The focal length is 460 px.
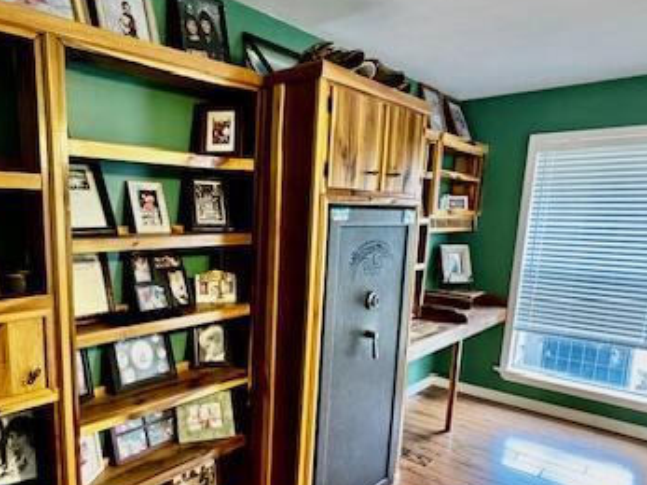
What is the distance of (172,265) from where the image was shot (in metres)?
1.79

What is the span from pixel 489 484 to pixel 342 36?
2.58 m

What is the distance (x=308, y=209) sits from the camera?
1.80 m

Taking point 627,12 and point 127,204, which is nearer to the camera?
point 127,204

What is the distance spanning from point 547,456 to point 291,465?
6.61ft

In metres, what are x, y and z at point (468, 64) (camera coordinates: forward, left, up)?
(3.29, -0.81, 1.06)

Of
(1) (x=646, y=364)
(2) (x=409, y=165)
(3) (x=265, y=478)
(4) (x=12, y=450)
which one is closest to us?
(4) (x=12, y=450)

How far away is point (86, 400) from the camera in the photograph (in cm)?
147

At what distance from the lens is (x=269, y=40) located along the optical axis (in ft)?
7.64

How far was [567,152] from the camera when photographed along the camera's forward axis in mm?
3907

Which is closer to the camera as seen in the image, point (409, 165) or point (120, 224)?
point (120, 224)

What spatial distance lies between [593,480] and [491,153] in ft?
7.89

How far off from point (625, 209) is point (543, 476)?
74.9 inches

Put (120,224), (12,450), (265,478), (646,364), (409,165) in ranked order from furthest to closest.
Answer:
(646,364), (409,165), (265,478), (120,224), (12,450)

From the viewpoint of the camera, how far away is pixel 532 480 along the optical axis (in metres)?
2.85

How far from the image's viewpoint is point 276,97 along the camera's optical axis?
187 centimetres

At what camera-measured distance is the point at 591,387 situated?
381 centimetres

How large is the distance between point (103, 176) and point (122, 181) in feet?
0.28

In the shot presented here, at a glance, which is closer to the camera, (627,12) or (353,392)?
(353,392)

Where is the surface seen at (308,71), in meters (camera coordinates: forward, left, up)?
(1.80, 0.09, 0.61)

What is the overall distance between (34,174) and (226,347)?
1.14 meters

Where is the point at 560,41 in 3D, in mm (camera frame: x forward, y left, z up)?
(2933, -1149, 1008)

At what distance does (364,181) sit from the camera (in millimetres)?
2035
